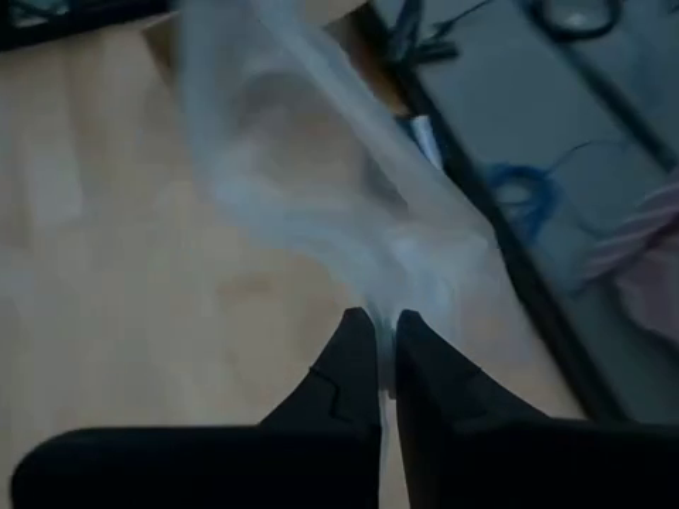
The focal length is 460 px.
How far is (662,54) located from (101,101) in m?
1.703

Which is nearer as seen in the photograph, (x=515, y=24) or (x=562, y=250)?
(x=562, y=250)

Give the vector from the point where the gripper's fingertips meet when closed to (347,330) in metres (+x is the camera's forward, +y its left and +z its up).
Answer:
(-0.018, 0.007, 0.004)

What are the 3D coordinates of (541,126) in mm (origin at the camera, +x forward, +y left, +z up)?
(1334, -583, 370)

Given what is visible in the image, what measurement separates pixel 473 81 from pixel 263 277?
4.191 ft

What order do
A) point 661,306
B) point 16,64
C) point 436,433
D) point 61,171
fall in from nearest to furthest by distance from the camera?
1. point 436,433
2. point 61,171
3. point 16,64
4. point 661,306

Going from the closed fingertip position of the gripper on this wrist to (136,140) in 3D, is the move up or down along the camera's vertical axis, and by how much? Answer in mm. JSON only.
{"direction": "up", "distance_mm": 122}

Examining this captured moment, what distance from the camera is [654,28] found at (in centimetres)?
152.0

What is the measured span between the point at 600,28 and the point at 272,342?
5.518ft

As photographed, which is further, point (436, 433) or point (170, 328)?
point (170, 328)

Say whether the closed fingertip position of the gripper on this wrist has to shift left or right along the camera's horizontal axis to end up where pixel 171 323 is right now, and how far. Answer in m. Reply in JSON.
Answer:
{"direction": "left", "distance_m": 0.133}

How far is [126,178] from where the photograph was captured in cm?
39.2

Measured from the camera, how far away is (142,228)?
0.371m

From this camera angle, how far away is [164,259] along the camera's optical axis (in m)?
0.359

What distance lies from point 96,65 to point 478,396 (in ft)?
1.675

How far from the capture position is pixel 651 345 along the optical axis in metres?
1.016

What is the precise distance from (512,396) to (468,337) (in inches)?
11.16

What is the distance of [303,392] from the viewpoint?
0.067 meters

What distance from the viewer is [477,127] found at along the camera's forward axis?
1.328 meters

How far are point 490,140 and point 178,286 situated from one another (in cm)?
115.9

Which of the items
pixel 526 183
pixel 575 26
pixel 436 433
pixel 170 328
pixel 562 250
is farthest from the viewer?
pixel 575 26

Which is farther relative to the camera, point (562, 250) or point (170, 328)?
point (562, 250)

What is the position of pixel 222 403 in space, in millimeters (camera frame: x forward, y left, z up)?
(312, 80, -102)

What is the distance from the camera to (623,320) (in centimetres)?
104.7

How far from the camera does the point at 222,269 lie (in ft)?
1.169

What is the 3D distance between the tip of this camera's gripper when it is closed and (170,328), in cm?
26.4

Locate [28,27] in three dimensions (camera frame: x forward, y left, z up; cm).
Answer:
(45.2, 31.3, 22.9)
